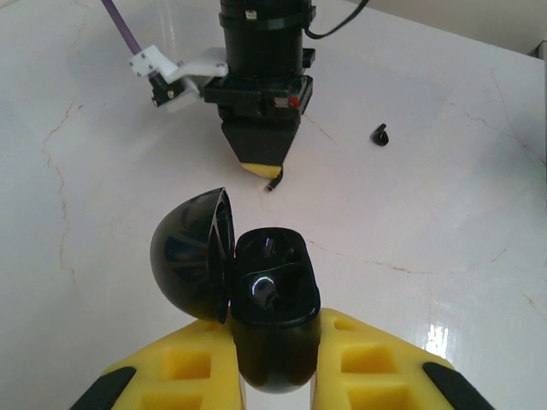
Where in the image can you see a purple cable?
(120,26)

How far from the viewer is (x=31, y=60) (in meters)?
0.393

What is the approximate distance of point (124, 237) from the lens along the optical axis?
273mm

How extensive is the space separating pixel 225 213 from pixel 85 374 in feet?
0.626

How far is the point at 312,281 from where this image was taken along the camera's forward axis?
0.272 ft

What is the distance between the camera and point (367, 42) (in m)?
0.477

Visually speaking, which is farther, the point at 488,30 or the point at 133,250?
the point at 488,30

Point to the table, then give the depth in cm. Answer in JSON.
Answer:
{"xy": [380, 136], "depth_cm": 35.4}

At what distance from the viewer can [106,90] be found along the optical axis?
1.227 feet

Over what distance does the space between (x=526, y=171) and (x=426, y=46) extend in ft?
0.781

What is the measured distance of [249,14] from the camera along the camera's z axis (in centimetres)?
21.2

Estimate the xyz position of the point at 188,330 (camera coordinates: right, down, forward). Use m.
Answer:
(-0.020, 0.030, 0.078)

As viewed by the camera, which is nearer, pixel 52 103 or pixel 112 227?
pixel 112 227

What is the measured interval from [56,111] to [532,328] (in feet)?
1.573

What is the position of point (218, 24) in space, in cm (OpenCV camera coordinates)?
(-7.9, -25.6, 47.3)

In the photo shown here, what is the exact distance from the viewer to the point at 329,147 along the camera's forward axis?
13.81 inches

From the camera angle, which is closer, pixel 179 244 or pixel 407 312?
pixel 179 244

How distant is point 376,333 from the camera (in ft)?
0.245

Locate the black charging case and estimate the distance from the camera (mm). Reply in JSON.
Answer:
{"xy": [275, 295], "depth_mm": 85}

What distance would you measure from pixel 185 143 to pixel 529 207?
13.65 inches
